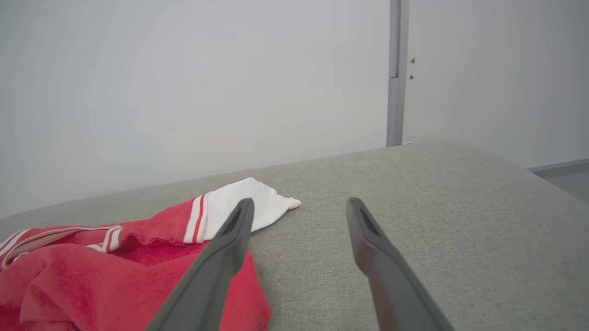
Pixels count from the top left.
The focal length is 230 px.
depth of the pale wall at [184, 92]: 50.4 centimeters.
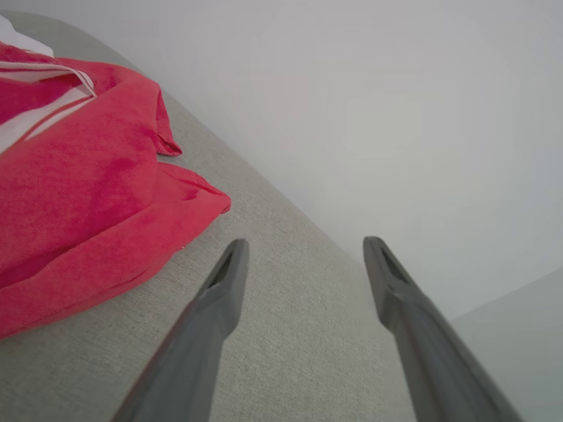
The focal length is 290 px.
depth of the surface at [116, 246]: 18.6 centimeters.
